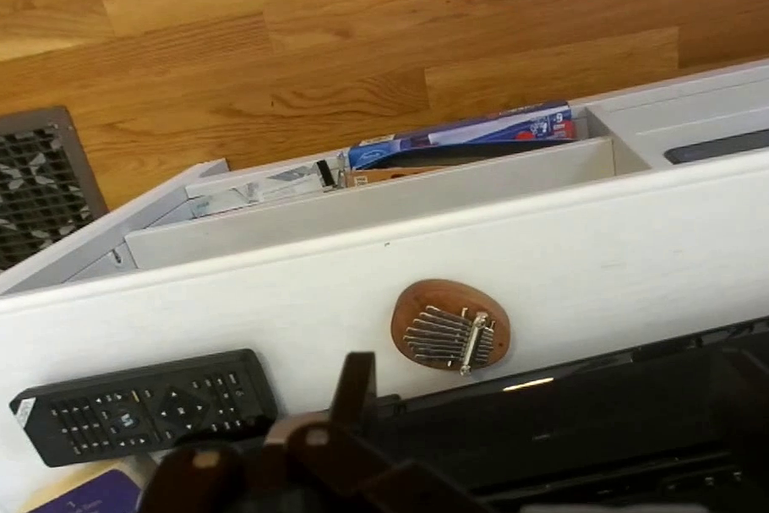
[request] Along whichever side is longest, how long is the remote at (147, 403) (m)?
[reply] Around 0.160 meters, longest side.
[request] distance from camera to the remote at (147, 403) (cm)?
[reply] Around 38.3 centimeters.
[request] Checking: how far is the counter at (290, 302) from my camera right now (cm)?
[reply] I'd estimate 37.4 centimeters.
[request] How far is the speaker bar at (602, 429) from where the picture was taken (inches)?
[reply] Somewhere near 12.5 inches.
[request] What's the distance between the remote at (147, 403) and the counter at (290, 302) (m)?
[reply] It's about 0.110 meters.
